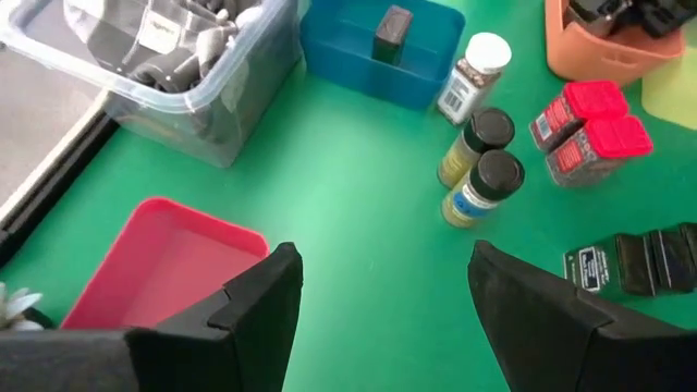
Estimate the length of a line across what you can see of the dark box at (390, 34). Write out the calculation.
True size ≈ 3.3 cm
Edges: (376, 30), (404, 38)
Size in the image = √((404 - 376)² + (38 - 30)²) = 29 px
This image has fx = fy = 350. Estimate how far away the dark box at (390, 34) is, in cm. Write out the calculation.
Depth = focal length · true size / size in the image = 350 · 3.3 / 29 = 39.8 cm
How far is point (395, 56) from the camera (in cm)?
40.6
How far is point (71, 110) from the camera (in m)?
0.411
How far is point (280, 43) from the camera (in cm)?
38.9
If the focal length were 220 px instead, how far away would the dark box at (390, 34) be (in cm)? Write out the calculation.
Depth = focal length · true size / size in the image = 220 · 3.3 / 29 = 25.0 cm
